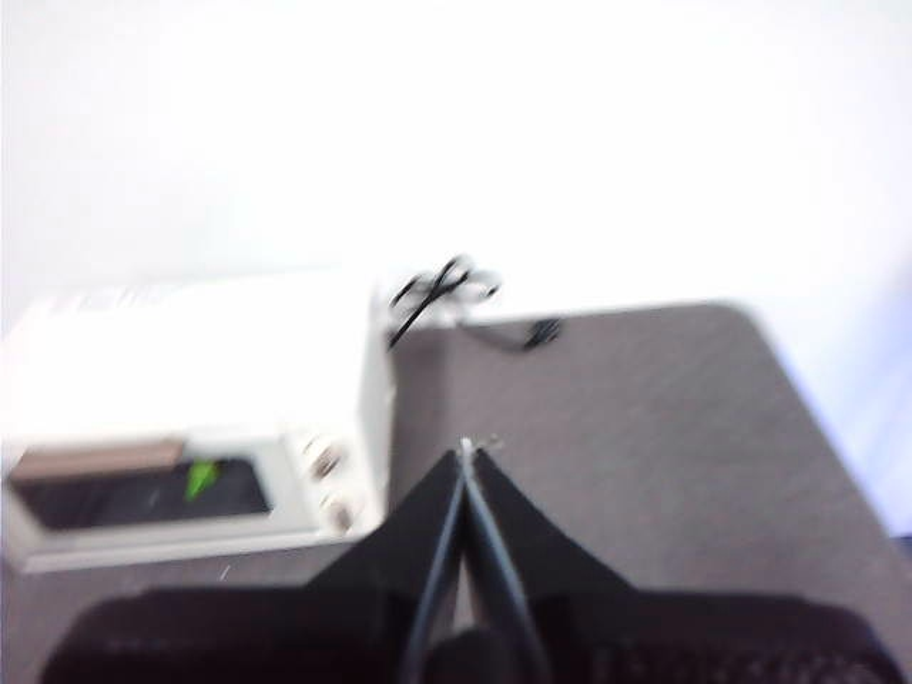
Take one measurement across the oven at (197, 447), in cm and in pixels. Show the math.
Real size ≈ 28.2 cm
Endpoints: (181, 285), (208, 554)
Size in the image = √((208 - 181)² + (554 - 285)²) = 270 px
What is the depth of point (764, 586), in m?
0.614
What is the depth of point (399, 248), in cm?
86.5
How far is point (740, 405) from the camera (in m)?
0.803
